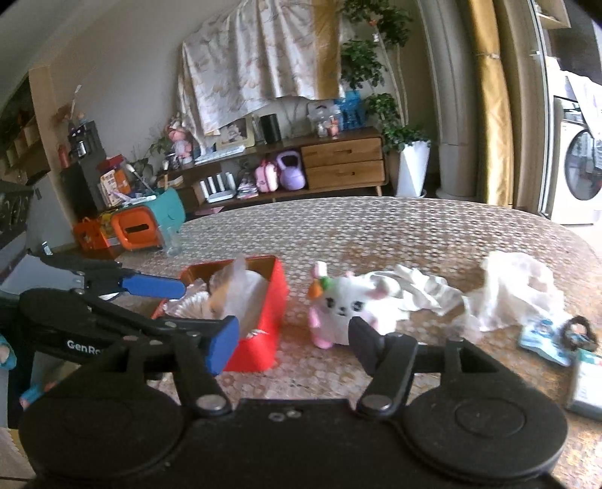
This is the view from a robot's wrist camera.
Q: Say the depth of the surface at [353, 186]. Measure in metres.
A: It's roughly 1.746 metres from the lens.
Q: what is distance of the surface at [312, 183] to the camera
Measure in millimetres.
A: Its depth is about 1785 millimetres.
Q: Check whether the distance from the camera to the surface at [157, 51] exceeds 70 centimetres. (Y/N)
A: Y
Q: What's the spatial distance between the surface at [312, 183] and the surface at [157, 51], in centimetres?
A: Around 171.8 centimetres.
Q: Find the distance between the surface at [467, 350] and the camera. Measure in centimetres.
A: That's 7.7 centimetres.
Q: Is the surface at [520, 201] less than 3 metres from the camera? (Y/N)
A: Y
